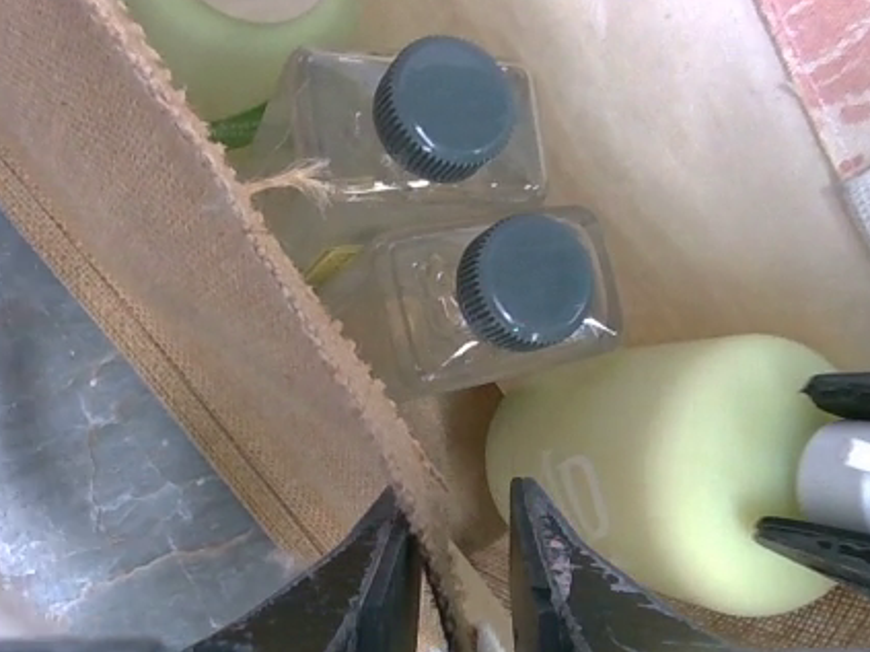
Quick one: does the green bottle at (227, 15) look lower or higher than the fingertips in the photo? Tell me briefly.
In the photo, the green bottle at (227, 15) appears higher than the fingertips.
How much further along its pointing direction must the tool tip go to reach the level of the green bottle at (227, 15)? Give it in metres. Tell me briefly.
It's 0.138m.
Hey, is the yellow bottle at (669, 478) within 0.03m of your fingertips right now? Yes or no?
No
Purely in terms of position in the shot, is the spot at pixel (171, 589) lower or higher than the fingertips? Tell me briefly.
The spot at pixel (171, 589) is lower in the shot.
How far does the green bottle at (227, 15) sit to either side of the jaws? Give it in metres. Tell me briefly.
It comes to 0.065m left.
